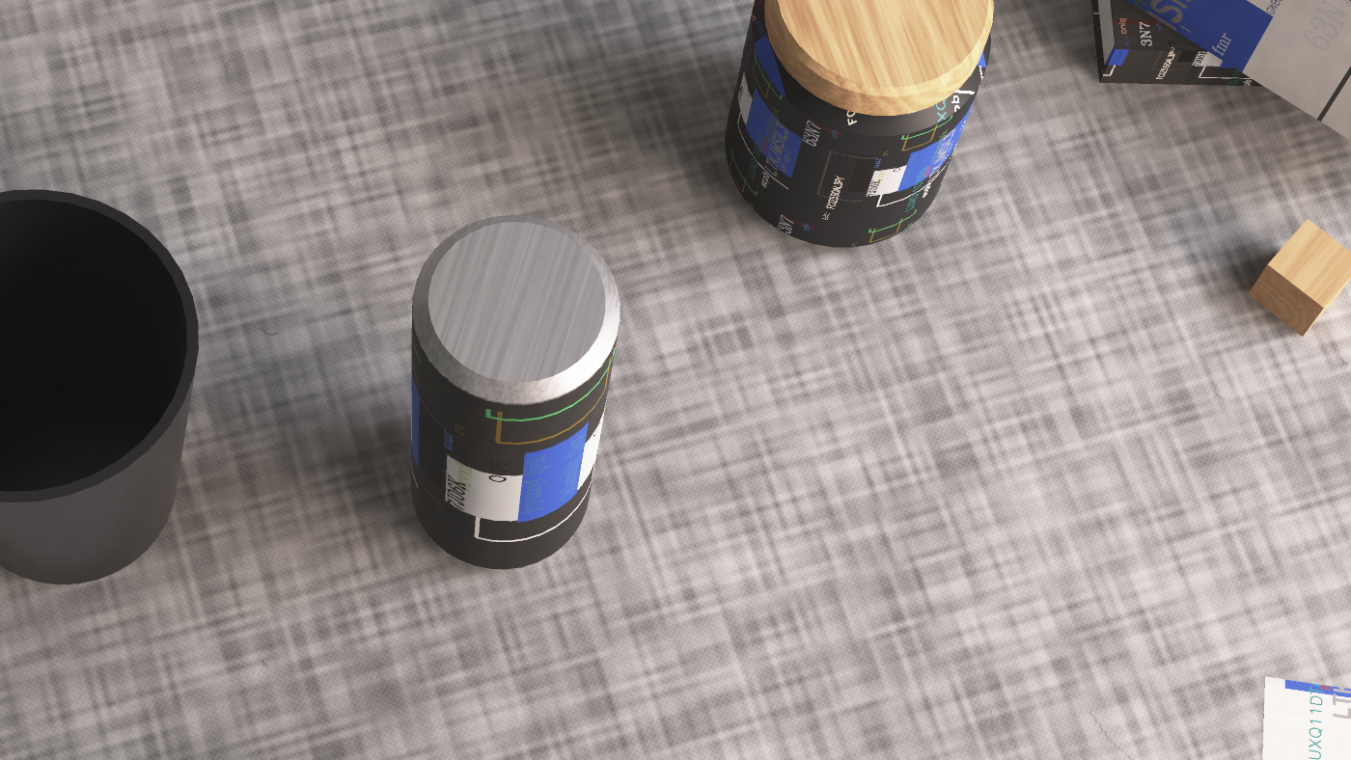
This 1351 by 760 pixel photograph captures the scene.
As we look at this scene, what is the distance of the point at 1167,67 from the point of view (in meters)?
0.878

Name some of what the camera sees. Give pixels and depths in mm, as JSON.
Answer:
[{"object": "block", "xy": [1304, 278], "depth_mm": 839}]

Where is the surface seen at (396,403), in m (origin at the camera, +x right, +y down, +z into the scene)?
(-0.084, 0.007, 0.819)

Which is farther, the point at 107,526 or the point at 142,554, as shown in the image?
the point at 142,554

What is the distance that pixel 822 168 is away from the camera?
31.60 inches

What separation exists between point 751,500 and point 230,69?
21.6 centimetres

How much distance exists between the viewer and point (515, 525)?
762 millimetres

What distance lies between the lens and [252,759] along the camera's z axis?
771mm

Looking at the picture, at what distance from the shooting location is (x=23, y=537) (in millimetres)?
727

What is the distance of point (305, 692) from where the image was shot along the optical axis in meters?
0.781

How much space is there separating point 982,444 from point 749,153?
11.4cm

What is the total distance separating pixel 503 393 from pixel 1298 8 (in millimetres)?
296

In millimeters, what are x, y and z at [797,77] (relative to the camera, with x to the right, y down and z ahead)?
(35, -86, 775)

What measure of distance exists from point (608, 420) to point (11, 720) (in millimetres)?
195

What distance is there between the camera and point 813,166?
804 mm

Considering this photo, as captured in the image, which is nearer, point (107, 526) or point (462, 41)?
point (107, 526)

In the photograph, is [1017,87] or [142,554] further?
[1017,87]

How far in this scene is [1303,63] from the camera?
843 millimetres
